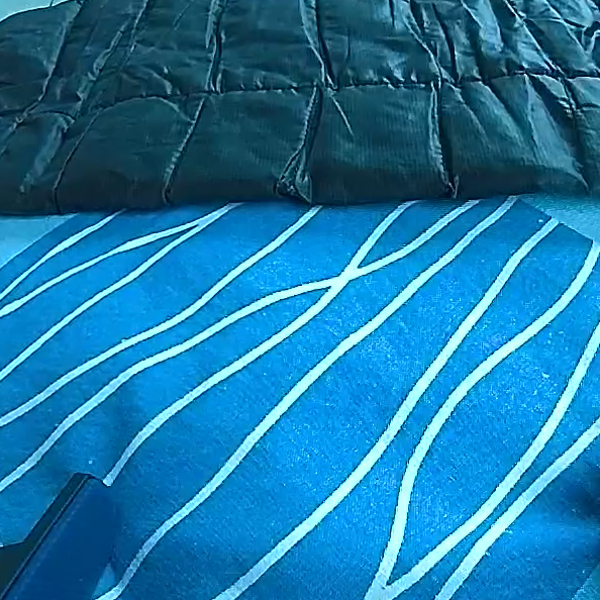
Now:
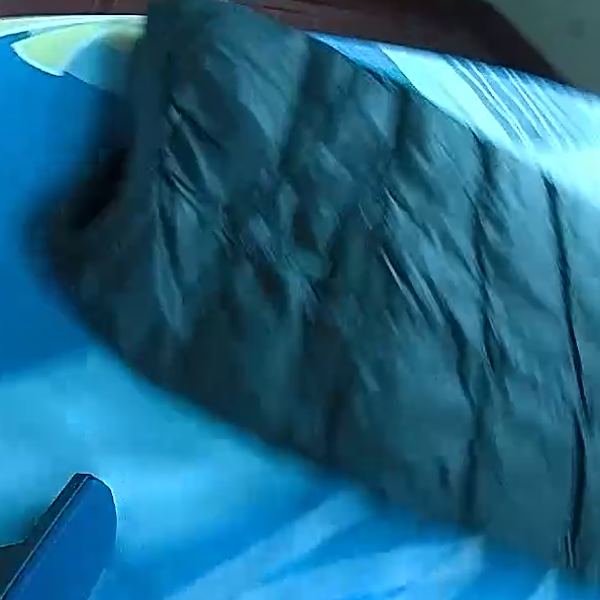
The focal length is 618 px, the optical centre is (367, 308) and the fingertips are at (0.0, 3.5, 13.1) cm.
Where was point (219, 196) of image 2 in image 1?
[14, 107]
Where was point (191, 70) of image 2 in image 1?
out of view
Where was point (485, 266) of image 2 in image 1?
[222, 40]
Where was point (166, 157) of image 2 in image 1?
out of view
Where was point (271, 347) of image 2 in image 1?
[32, 157]
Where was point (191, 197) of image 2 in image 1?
out of view
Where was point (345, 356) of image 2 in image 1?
[84, 137]
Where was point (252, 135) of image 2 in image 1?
[30, 66]
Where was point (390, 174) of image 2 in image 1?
[139, 32]
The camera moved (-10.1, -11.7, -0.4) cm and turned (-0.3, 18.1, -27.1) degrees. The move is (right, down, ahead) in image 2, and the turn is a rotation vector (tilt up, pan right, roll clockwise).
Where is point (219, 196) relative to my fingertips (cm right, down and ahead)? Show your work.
Match in image 1: (14, 107)
Lens distortion: too large to triangulate
Depth by eye ≈ 15.7 cm
Right of the camera ≈ -3.9 cm
Down from the camera ≈ -2.9 cm
From the fingertips = (right, down, depth) − fingertips = (-3.9, -2.9, 15.7) − (0.0, 3.5, 13.1) = (-3.9, -6.4, 2.6) cm
If I closed now, would that point be between the fingertips? no
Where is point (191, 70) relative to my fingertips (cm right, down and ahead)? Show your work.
Match in image 1: out of view, so can't triangulate
Depth by eye ≈ 16.6 cm
Right of the camera ≈ -5.1 cm
Down from the camera ≈ -7.0 cm
From the fingertips = (right, down, depth) − fingertips = (-5.1, -7.0, 16.6) − (0.0, 3.5, 13.1) = (-5.1, -10.5, 3.5) cm
If I closed now, would that point be between the fingertips? no
